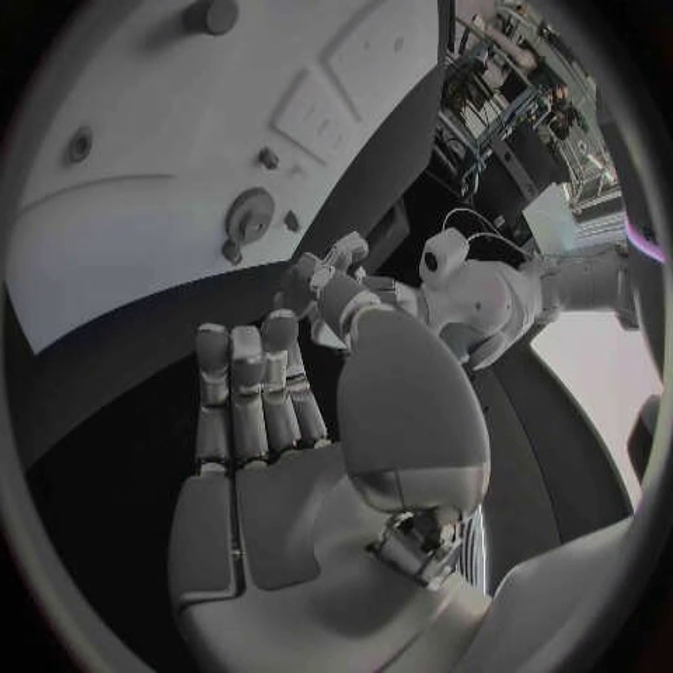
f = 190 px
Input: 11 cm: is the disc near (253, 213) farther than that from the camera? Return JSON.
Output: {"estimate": true}
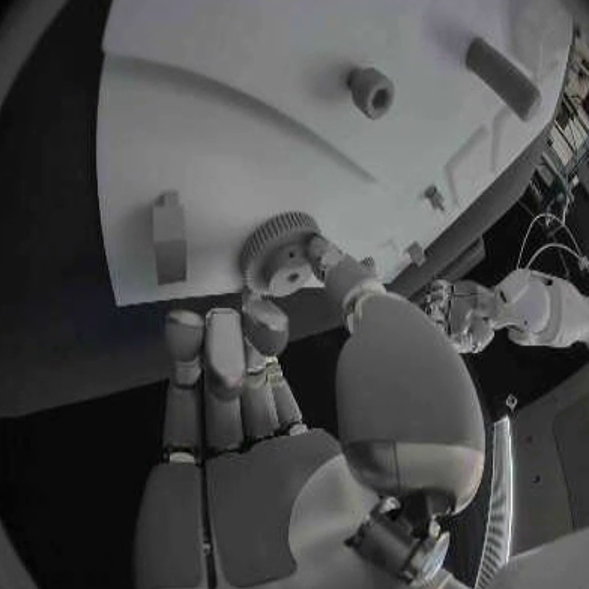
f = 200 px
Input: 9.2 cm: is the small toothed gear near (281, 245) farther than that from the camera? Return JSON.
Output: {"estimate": true}
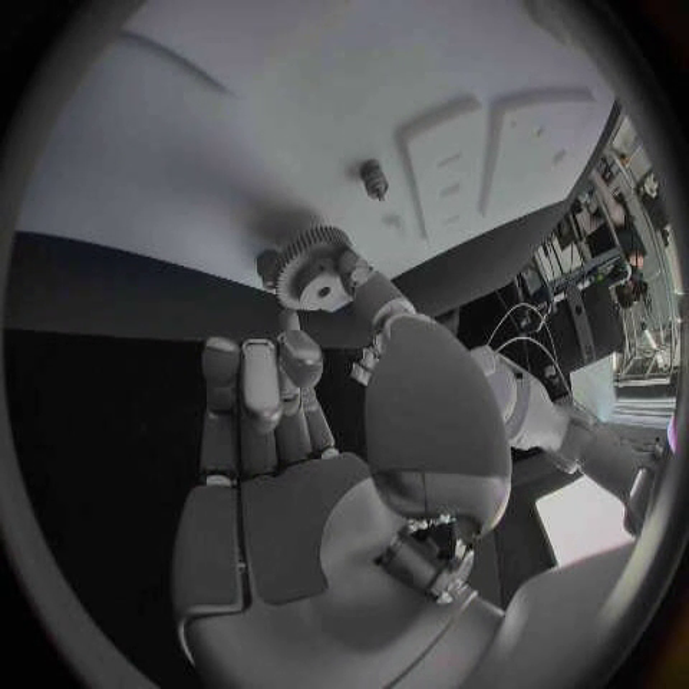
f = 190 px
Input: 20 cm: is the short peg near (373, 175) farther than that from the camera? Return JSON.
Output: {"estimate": false}
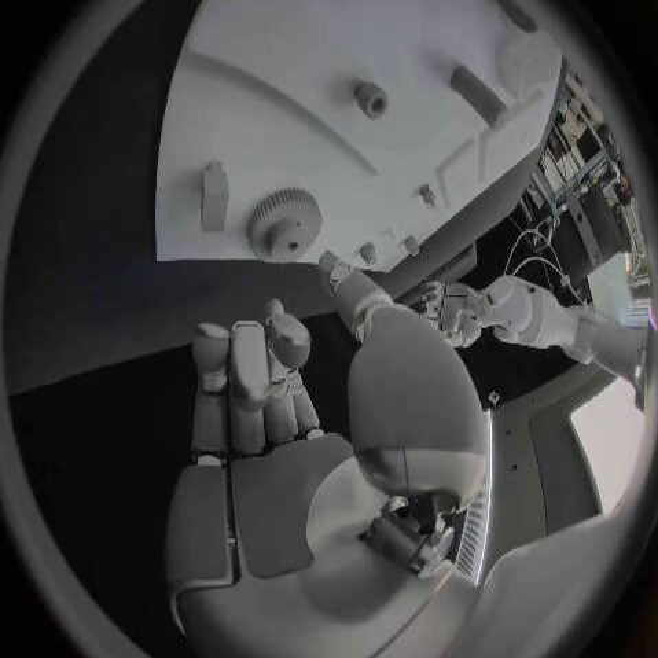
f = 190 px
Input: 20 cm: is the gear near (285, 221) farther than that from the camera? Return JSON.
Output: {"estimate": false}
